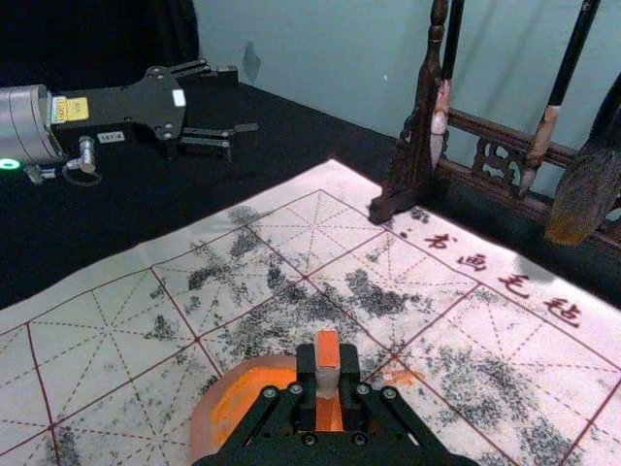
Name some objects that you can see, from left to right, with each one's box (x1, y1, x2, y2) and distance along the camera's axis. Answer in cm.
1. white calligraphy practice mat: [0, 161, 621, 466], 24.6 cm
2. wooden brush stand: [370, 0, 621, 257], 36.1 cm
3. calligraphy brush: [430, 0, 465, 169], 31.0 cm
4. calligraphy brush: [518, 0, 600, 197], 25.0 cm
5. calligraphy brush: [545, 74, 621, 245], 22.0 cm

